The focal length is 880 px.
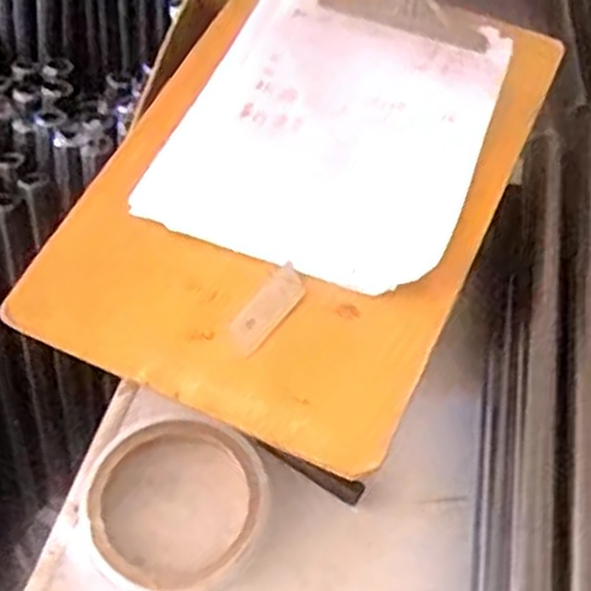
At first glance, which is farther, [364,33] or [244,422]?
[364,33]

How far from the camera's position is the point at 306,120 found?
1.553ft

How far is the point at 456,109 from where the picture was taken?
470 mm

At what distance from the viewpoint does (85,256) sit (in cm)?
43.8

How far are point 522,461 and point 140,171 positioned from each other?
23.6 centimetres

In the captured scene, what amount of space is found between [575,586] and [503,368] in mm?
119

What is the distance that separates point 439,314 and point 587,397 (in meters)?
0.084

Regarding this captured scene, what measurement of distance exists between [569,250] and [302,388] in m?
0.178

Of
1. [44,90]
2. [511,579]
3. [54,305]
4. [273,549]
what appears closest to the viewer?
[511,579]

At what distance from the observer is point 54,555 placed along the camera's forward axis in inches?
18.63

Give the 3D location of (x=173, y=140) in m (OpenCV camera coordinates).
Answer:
(-0.063, -0.080, 0.459)

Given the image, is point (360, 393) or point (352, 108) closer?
point (360, 393)

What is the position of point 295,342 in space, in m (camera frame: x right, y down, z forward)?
(0.000, 0.022, 0.411)

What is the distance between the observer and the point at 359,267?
42.4cm

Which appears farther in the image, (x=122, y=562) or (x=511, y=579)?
(x=122, y=562)

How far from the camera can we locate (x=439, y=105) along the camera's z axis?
1.545ft

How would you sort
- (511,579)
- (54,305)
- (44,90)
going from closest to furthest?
(511,579), (54,305), (44,90)

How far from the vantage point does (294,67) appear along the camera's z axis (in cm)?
48.8

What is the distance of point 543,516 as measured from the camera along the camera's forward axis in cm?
39.3

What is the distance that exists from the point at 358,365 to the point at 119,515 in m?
0.168

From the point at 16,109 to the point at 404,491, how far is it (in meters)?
0.455

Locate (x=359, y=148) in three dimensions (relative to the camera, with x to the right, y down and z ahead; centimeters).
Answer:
(3.4, -7.7, 46.2)

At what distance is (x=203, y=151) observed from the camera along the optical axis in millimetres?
457
